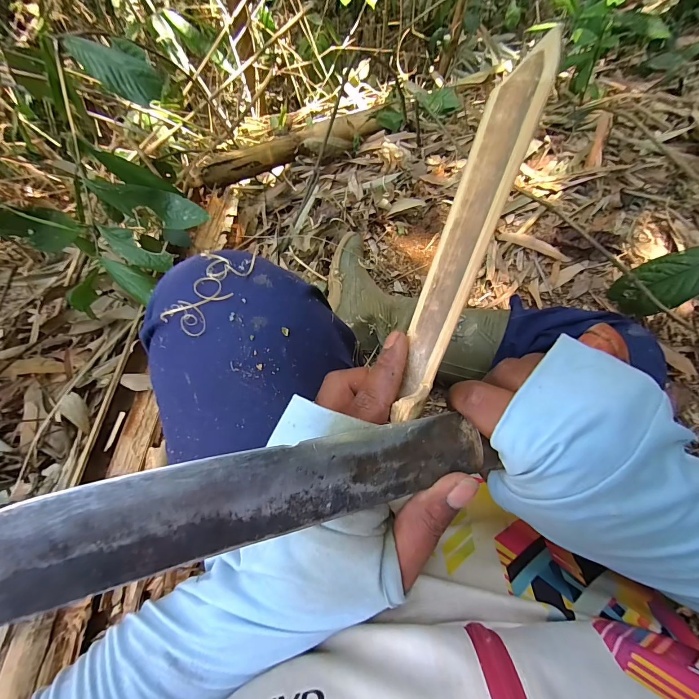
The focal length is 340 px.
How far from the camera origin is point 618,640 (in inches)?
6.13

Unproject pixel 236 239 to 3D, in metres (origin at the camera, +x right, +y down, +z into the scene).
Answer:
(-0.265, -0.257, 0.795)

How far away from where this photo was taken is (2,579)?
4.38 inches

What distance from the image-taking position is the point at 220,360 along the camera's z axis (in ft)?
0.657

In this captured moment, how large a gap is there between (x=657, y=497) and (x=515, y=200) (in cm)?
77.8

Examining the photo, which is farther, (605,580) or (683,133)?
(683,133)

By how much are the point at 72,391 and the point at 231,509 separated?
1.933 ft

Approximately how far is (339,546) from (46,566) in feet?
0.352

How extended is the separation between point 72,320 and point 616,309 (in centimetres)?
115.5

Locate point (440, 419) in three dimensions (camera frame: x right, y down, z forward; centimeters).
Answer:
(4.7, 3.6, 17.5)

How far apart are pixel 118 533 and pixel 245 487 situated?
0.045 m

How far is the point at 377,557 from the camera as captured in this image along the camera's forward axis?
0.157 m

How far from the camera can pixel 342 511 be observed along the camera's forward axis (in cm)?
15.1

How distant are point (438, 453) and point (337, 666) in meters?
0.113

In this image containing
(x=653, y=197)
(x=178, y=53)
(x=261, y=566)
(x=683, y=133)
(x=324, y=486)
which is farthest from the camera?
(x=178, y=53)

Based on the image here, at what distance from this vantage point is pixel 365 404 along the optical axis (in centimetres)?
17.1

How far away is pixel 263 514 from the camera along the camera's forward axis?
140mm

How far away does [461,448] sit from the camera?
17.6cm

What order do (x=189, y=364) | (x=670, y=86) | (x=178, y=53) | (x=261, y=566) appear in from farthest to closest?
(x=178, y=53) → (x=670, y=86) → (x=189, y=364) → (x=261, y=566)

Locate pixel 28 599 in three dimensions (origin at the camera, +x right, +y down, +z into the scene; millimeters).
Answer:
(-107, 83, 113)

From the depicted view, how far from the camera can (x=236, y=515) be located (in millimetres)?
137

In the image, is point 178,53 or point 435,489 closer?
point 435,489

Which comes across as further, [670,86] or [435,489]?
[670,86]
